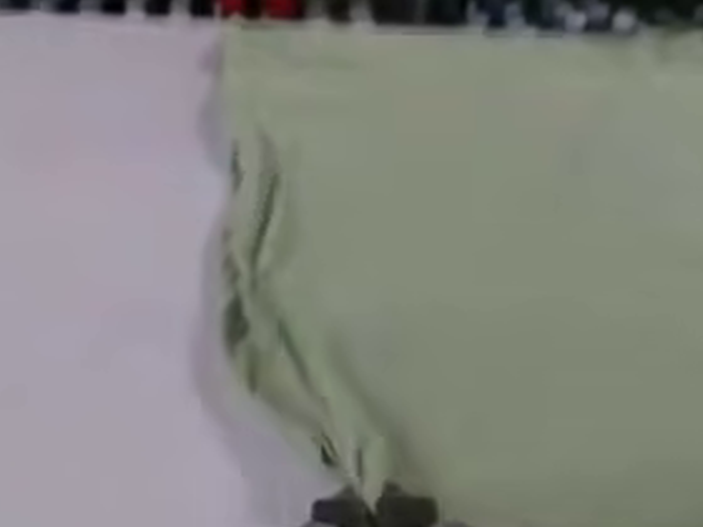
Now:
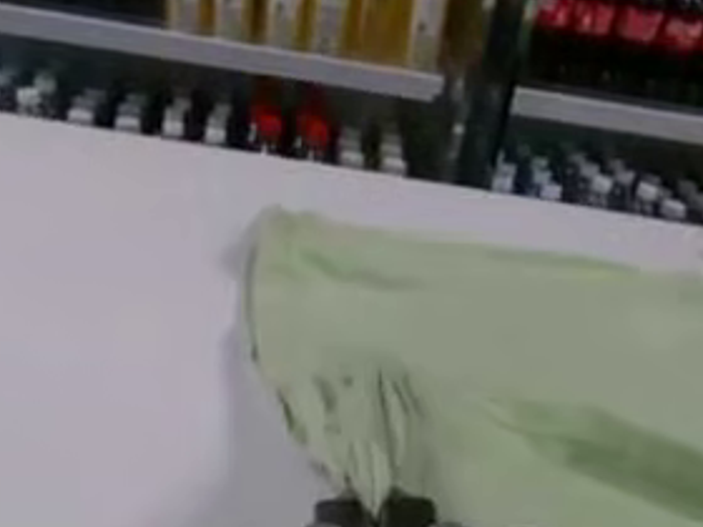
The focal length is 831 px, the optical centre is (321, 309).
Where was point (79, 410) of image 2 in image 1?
[71, 272]
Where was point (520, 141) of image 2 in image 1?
out of view
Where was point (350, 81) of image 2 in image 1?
out of view
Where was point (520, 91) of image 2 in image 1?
out of view
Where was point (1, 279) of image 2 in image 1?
out of view
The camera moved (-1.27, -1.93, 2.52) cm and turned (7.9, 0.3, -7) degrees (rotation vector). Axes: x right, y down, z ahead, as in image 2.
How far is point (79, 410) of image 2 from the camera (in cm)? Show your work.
In image 1: (71, 272)
Lens distortion: small
Without the rotation = (71, 272) rotated by (-7.9, -0.3, 7) degrees = (65, 356)
Shift in y = 356 - 410 = -54 px
Pixels from centre = 356 - 309 = 47 px
Depth = (focal length * move down - pixels from centre * move ahead) / shift = (831 * (-1.93) - 47 * 2.52) / (-54) = (-1603.83 - 118.44) / (-54) = -1722.27 / (-54) = 31.9 cm
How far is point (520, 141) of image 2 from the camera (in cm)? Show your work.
In image 1: out of view, so can't triangulate
Estimated depth ~ 151.3 cm
